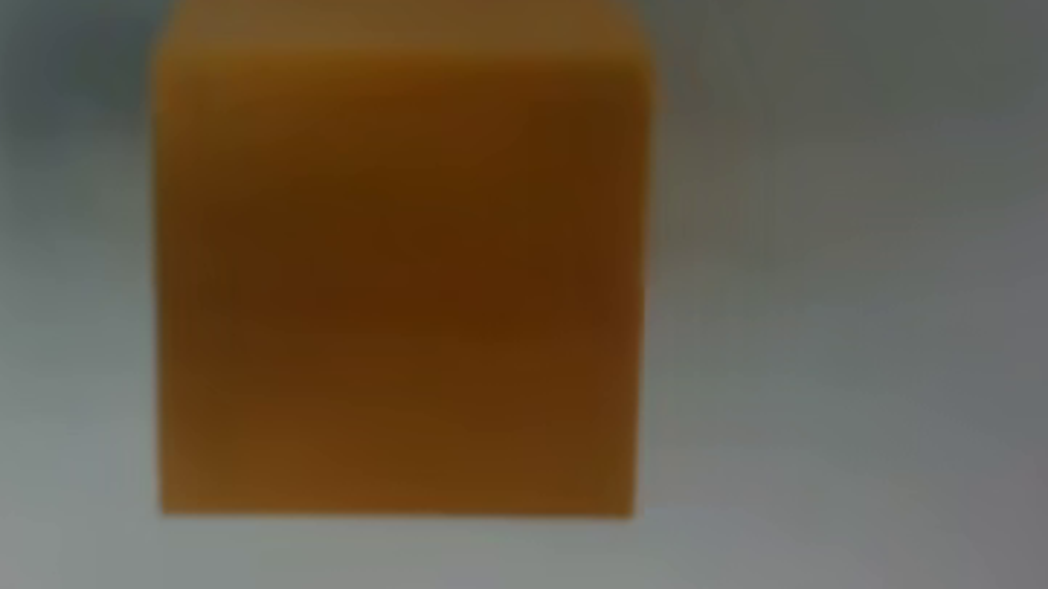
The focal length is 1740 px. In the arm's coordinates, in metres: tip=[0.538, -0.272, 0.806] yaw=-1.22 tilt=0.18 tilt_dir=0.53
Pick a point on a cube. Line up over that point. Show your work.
Cube: at (399, 227)
Where the gripper would land: (333, 399)
Error right in the picture ≈ 0.005 m
Error up in the picture ≈ 0.014 m
Picture right, in the arm's axes = (cos(yaw), sin(yaw)) = (cos(-1.22), sin(-1.22)) = (0.344, -0.939)
Picture up, in the arm's axes = (-sin(yaw), cos(yaw)) = (0.939, 0.344)
Move = error right × picture right + error up × picture up = 0.005 × (0.344, -0.939) + 0.014 × (0.939, 0.344) = (0.015, 0.000) m
New position = tip + move = (0.538, -0.272) + (0.015, 0.000) = (0.553, -0.272) m
Length of the move = √(0.015² + 0.000²) = 0.015 m
Lined up already (within 0.02 m)? 0.015 < 0.02, so yes
